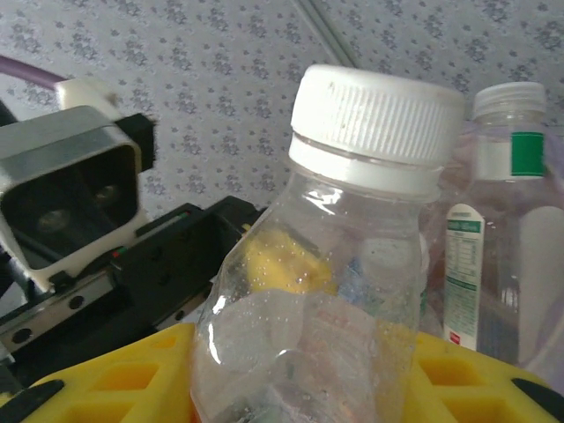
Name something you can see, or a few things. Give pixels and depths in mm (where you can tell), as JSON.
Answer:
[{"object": "bottle", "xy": [352, 264], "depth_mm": 76}, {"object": "green band", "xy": [528, 154]}]

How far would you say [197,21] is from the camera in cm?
69.5

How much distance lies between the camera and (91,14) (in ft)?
2.025

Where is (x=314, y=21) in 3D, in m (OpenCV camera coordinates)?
(0.071, -0.436, 0.783)

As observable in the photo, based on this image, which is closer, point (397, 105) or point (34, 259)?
point (397, 105)

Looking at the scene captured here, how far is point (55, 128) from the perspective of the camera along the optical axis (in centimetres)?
10.3

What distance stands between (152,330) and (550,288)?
206 millimetres

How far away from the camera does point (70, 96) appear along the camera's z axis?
118 mm

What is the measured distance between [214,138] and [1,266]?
0.602m

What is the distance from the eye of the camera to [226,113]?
0.762 m

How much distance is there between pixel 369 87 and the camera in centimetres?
7.4

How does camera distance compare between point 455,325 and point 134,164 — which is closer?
point 134,164

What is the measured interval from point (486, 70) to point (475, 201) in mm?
521

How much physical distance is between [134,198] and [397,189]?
0.326 feet

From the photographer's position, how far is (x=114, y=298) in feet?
0.524

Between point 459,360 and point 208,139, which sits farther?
point 208,139

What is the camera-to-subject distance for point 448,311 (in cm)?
22.4

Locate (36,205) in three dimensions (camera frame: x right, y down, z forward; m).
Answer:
(-0.074, -0.002, 0.102)
